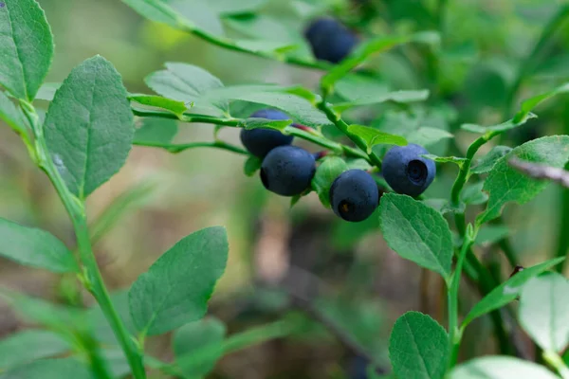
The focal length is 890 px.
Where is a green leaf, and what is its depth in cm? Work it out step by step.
Pixel: (89, 126)
Edges: (82, 198), (97, 56)
Size in pixels = sqrt((97 - 82)^2 + (198 - 56)^2) = 143 px
True size ≈ 1.9 cm
Depth = focal length * true size / size in pixels = 890 * 1.9 / 143 = 11.8 cm
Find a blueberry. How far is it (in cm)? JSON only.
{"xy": [265, 135], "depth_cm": 13.0}
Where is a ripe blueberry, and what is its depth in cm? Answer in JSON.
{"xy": [287, 171], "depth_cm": 12.5}
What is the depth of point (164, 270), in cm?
12.1
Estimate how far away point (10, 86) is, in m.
0.12
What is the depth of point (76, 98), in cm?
11.9
